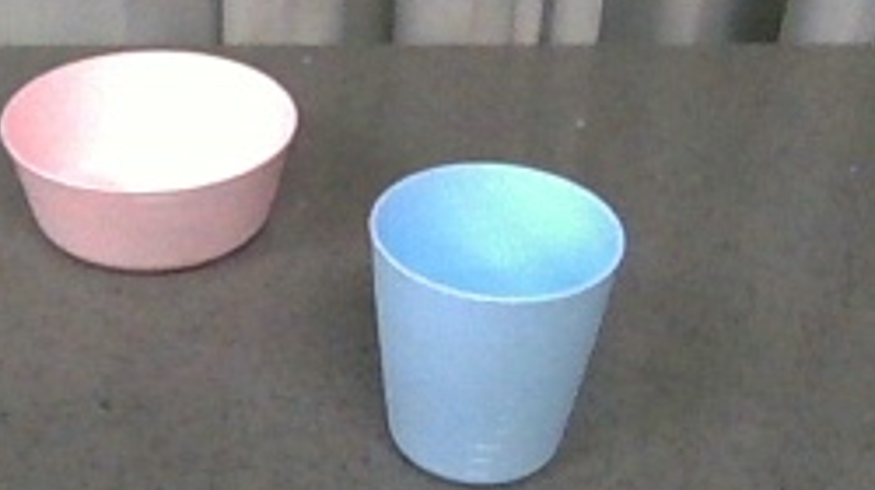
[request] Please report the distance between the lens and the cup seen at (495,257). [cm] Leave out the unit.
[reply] 47.2
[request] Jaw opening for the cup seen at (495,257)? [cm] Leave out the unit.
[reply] 6.9
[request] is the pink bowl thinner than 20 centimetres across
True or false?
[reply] True.
